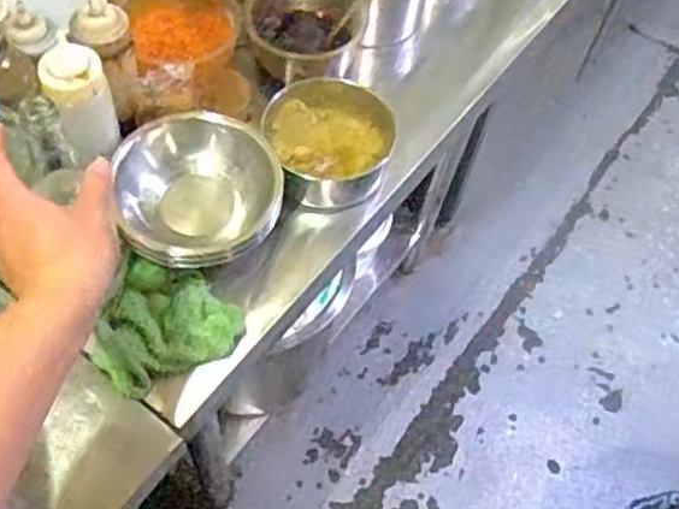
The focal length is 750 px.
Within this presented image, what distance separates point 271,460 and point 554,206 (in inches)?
34.51

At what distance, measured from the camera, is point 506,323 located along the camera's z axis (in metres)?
1.614

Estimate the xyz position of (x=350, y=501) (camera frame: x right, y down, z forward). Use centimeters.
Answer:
(2.1, 45.7, 138.6)

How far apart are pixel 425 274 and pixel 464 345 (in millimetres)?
180

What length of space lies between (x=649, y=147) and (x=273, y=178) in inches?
57.90

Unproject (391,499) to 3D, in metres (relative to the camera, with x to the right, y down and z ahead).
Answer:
(0.097, 0.458, 1.400)

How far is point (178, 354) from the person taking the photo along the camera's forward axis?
0.663 m

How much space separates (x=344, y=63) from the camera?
84.4 cm

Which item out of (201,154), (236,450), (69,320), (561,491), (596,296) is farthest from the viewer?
(596,296)

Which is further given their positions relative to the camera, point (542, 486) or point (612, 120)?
point (612, 120)

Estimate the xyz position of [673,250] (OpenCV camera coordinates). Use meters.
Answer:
(0.777, -0.009, 1.774)

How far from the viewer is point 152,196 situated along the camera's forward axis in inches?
28.61

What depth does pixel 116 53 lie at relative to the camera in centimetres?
69.5

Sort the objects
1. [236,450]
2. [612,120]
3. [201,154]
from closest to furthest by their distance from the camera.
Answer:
[201,154]
[236,450]
[612,120]

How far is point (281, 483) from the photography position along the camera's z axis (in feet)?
4.555

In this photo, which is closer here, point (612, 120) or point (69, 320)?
point (69, 320)

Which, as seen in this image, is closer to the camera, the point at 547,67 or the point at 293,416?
the point at 293,416

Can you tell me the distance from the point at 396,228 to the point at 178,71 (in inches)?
31.30

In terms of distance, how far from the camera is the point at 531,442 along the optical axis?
1500 millimetres

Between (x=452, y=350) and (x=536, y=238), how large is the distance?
13.76 inches

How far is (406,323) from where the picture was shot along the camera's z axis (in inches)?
62.42

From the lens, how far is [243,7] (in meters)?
0.794

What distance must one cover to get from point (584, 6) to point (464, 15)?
83.0 cm
